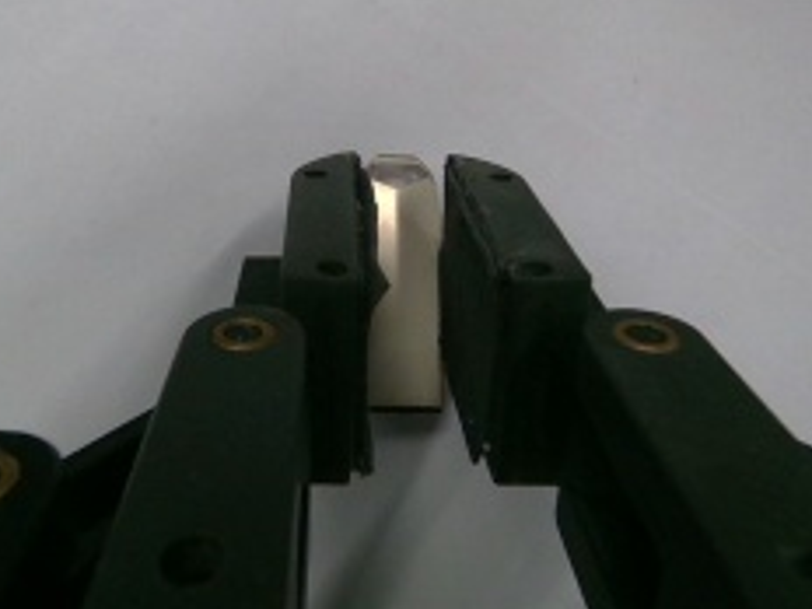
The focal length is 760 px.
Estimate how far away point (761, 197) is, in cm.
12.3
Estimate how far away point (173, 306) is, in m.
0.107
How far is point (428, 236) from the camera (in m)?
0.100
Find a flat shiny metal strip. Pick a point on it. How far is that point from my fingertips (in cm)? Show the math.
Where the fingertips would meet: at (419, 267), depth ≈ 11.2 cm
Flat shiny metal strip: at (400, 285), depth ≈ 9.7 cm
Ahead = object depth − fingertip depth = 9.7 − 11.2 = -1.5 cm
Right of the fingertips ≈ -0.4 cm
Down from the fingertips ≈ 0.1 cm
Distance = √(ahead² + right² + down²) = √((-1.5)² + (-0.4)² + 0.1²) = 1.6 cm
